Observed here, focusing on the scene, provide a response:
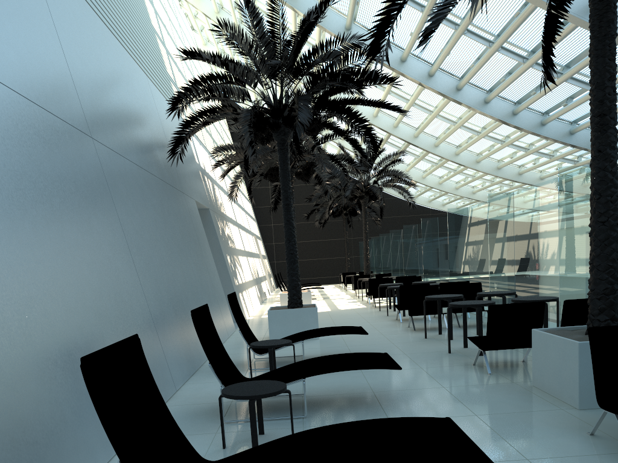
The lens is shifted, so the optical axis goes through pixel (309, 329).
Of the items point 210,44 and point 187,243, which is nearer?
point 187,243

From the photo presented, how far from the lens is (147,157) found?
8969 mm

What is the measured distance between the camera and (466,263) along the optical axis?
13239 millimetres

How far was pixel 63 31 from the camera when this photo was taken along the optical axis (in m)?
6.46

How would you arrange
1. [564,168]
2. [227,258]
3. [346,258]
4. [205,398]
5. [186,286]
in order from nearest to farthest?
[205,398], [564,168], [186,286], [227,258], [346,258]

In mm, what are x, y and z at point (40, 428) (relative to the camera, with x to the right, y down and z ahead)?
(-1809, 667, 3540)

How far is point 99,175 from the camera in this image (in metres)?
6.23

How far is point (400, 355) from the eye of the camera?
8280mm

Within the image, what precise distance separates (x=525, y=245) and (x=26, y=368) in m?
8.88

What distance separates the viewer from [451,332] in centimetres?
940

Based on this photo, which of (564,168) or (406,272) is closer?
(564,168)

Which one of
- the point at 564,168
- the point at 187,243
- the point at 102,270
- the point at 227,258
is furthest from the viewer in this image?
the point at 227,258

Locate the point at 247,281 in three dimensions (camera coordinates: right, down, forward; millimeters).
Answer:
(-2192, -1701, 18828)

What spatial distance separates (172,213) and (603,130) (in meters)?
7.00

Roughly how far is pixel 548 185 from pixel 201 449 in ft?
24.3

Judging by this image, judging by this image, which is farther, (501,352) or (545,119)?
(545,119)

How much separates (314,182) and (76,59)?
29.0m

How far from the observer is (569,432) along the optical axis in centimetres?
436

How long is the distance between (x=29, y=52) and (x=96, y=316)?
2747 millimetres

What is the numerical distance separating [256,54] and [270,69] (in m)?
0.55

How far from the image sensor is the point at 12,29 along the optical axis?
498 cm

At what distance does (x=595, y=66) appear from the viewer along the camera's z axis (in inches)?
201

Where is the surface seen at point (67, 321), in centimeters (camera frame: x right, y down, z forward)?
(-201, -6, 438)
